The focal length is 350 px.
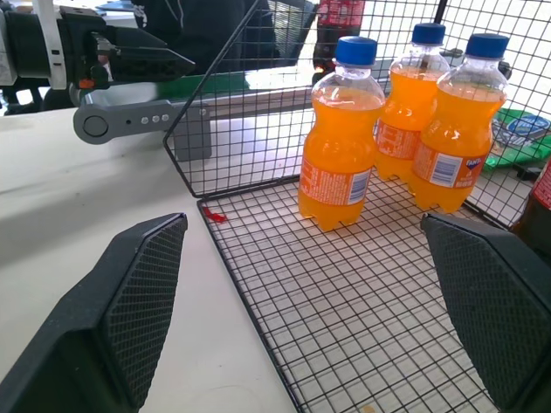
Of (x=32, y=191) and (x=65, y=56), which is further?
(x=32, y=191)

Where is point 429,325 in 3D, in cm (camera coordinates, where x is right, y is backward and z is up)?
(10.8, -24.2, -8.4)

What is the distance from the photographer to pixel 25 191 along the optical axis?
0.35 metres

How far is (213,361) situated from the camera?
0.21 metres

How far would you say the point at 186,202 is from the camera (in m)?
0.35

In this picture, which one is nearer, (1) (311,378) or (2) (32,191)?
(1) (311,378)

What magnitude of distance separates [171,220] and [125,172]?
0.34 metres

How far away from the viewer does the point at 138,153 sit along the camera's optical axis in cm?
42.9

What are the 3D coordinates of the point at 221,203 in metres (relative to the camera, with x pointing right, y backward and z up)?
(-0.055, -0.349, 0.003)

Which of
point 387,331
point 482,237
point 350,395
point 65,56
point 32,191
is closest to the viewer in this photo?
point 482,237

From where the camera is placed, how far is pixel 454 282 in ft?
0.28

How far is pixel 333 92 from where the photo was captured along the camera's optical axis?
263mm

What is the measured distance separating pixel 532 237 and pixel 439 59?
0.612 feet

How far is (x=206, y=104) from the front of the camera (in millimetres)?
391

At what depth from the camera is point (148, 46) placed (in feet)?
1.04

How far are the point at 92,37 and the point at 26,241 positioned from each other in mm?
184

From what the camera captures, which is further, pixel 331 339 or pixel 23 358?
pixel 331 339

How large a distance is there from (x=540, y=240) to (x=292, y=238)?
191 mm

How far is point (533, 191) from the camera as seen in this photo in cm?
25.3

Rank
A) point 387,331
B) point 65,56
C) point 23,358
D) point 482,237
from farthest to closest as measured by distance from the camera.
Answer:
point 65,56 > point 387,331 > point 482,237 > point 23,358

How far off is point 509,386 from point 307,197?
0.25 metres

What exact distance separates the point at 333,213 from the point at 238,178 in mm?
128

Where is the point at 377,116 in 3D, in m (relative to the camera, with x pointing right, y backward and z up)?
(0.080, -0.269, 0.070)
